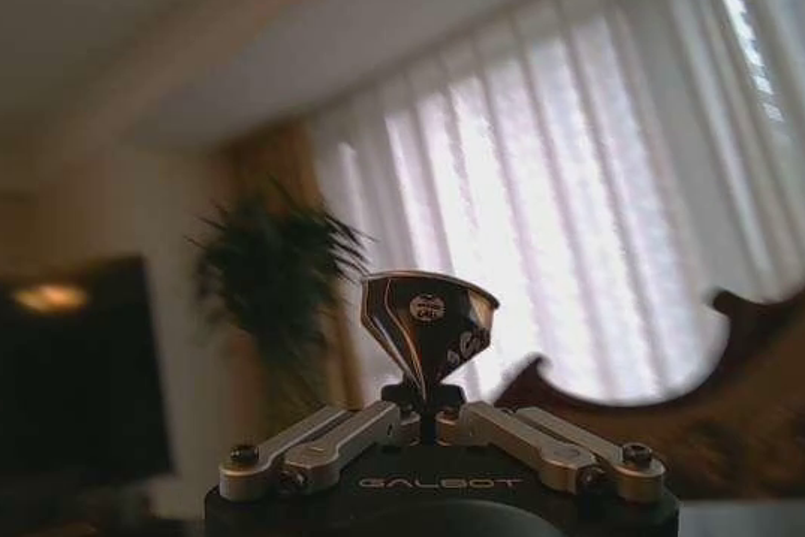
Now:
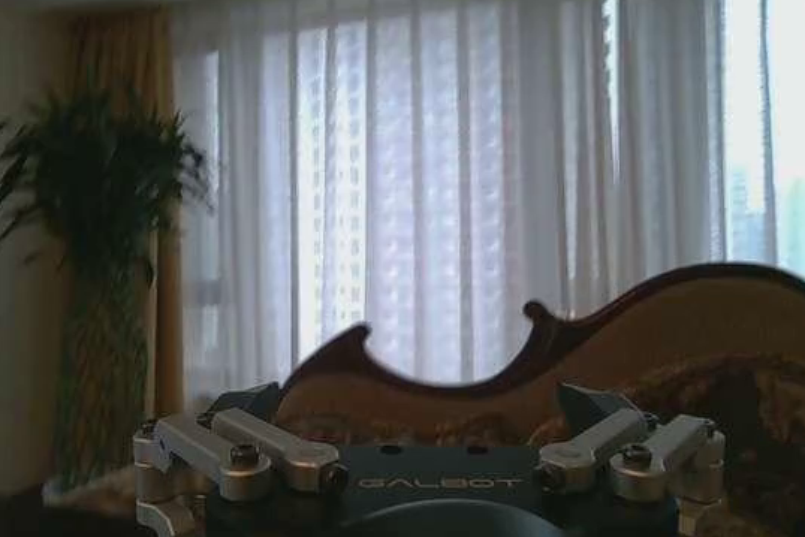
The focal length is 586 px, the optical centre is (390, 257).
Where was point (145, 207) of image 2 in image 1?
[313, 287]
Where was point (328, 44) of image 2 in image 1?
[446, 105]
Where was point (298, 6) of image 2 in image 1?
[411, 79]
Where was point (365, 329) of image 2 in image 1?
[544, 362]
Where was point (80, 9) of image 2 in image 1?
[234, 140]
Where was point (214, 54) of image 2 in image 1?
[347, 145]
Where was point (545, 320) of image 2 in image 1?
[739, 308]
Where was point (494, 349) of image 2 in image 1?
[694, 361]
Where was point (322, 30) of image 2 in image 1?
[438, 94]
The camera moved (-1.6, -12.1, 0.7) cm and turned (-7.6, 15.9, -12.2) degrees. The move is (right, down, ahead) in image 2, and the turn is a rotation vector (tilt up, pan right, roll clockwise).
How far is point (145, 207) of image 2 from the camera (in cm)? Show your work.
Same point in image 1: (313, 287)
Lens distortion: small
Corrected for the turn = (313, 287) rotated by (7.6, -15.9, 12.2) degrees = (140, 172)
Shift in y = 172 - 207 = -35 px
Pixels from centre = 172 - 257 = -85 px
Depth = (focal length · move down - pixels from centre · move ahead) / shift = (586 · (-12.1) - (-85) · 0.7) / (-35) = (-7090.6 - (-59.5)) / (-35) = -7031.1 / (-35) = 200.9 cm
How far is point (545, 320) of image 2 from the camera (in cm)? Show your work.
Same point in image 1: (739, 308)
Lens distortion: small
Corrected for the turn = (739, 308) rotated by (7.6, -15.9, 12.2) degrees = (536, 277)
Shift in y = 277 - 320 = -43 px
Pixels from centre = 277 - 257 = 20 px
Depth = (focal length · move down - pixels from centre · move ahead) / shift = (586 · (-12.1) - 20 · 0.7) / (-43) = (-7090.6 - 14) / (-43) = -7104.6 / (-43) = 165.2 cm
